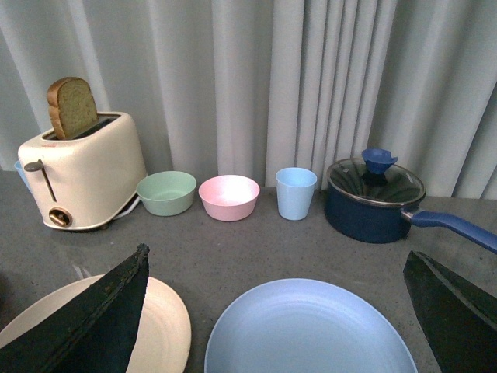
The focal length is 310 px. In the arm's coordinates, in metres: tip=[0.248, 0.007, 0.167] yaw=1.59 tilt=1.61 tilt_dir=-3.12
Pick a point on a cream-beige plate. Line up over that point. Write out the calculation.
Cream-beige plate: at (161, 350)
Going straight down, the gripper lands: below the picture
Offset right in the picture ≈ -0.116 m
Offset up in the picture ≈ 0.147 m
Picture right, in the arm's axes = (cos(yaw), sin(yaw)) = (cos(1.59), sin(1.59)) = (-0.019, 1.000)
Picture up, in the arm's axes = (-sin(yaw), cos(yaw)) = (-1.000, -0.019)
Move = offset right × picture right + offset up × picture up = -0.116 × (-0.019, 1.000) + 0.147 × (-1.000, -0.019) = (-0.145, -0.119) m
Goal = tip + move = (0.248, 0.007) + (-0.145, -0.119) = (0.103, -0.112) m
Length of the move = √((-0.145)² + (-0.119)²) = 0.188 m
Lined up before moving (within 0.02 m)? 0.188 ≥ 0.02, so no
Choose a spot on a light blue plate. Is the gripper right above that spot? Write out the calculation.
Light blue plate: at (290, 325)
Going straight down, the gripper lands: below the picture
Offset right in the picture ≈ 0.037 m
Offset up in the picture ≈ 0.185 m
Picture right, in the arm's axes = (cos(yaw), sin(yaw)) = (cos(1.59), sin(1.59)) = (-0.019, 1.000)
Picture up, in the arm's axes = (-sin(yaw), cos(yaw)) = (-1.000, -0.019)
Move = offset right × picture right + offset up × picture up = 0.037 × (-0.019, 1.000) + 0.185 × (-1.000, -0.019) = (-0.186, 0.033) m
Goal = tip + move = (0.248, 0.007) + (-0.186, 0.033) = (0.062, 0.040) m
Length of the move = √((-0.186)² + 0.033²) = 0.189 m
Lined up (within 0.02 m)? 0.189 ≥ 0.02, so no
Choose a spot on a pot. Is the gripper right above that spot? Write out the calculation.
Pot: at (375, 196)
Going straight down, the gripper lands: below the picture
Offset right in the picture ≈ 0.191 m
Offset up in the picture ≈ 0.360 m
Picture right, in the arm's axes = (cos(yaw), sin(yaw)) = (cos(1.59), sin(1.59)) = (-0.019, 1.000)
Picture up, in the arm's axes = (-sin(yaw), cos(yaw)) = (-1.000, -0.019)
Move = offset right × picture right + offset up × picture up = 0.191 × (-0.019, 1.000) + 0.360 × (-1.000, -0.019) = (-0.364, 0.184) m
Goal = tip + move = (0.248, 0.007) + (-0.364, 0.184) = (-0.116, 0.191) m
Length of the move = √((-0.364)² + 0.184²) = 0.408 m
Lined up (within 0.02 m)? 0.408 ≥ 0.02, so no
